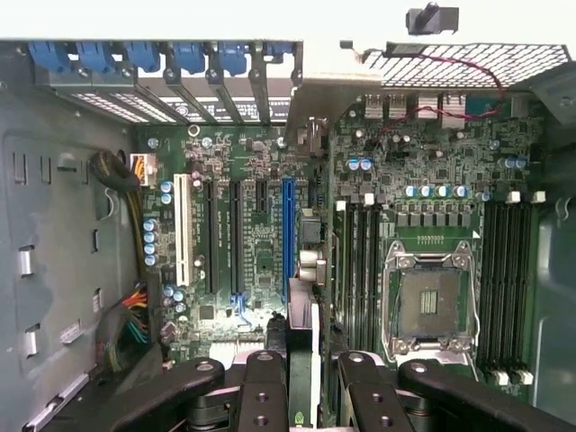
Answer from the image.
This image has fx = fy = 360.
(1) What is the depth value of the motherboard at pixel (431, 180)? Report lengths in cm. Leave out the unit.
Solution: 28.2
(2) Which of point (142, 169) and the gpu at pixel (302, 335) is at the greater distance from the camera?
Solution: point (142, 169)
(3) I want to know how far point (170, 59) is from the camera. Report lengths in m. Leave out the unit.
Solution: 0.163
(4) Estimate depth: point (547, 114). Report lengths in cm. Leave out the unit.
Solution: 27.5
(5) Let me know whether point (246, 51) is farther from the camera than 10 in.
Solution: No
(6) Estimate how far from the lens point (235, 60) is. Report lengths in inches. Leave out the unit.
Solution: 6.2
